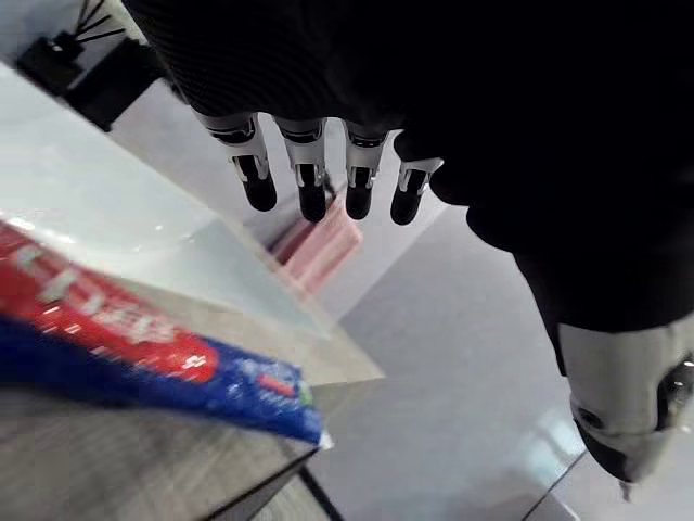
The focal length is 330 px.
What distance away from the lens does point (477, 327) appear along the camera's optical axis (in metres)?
1.277

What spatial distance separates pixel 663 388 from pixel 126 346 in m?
0.251

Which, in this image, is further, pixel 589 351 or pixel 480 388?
pixel 480 388

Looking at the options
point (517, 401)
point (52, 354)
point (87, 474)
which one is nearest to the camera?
point (52, 354)

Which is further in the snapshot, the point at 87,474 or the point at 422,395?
the point at 422,395

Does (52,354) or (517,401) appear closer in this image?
(52,354)

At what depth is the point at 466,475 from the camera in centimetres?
124.5

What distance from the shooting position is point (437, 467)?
4.151 ft

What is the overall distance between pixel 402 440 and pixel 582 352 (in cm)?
131.1

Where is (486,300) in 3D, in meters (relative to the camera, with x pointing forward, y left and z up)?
(1.281, -0.509, -0.114)

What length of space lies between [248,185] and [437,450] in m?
1.374

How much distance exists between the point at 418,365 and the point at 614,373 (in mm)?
1208

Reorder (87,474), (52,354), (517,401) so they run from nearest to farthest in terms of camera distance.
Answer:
(52,354) → (87,474) → (517,401)

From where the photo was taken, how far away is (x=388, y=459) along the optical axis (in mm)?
1290

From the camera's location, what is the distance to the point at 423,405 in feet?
4.215

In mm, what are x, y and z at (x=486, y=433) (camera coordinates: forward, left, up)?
(1244, -494, -616)

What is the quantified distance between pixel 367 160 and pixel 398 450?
137.4 cm

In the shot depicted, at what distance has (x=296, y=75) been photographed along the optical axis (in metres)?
0.074

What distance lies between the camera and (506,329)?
1.262 meters

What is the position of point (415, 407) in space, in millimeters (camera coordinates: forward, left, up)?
(1288, -235, -536)

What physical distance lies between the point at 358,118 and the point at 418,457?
143.4cm

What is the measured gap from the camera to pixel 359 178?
170 millimetres

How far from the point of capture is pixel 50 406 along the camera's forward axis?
13.8 centimetres
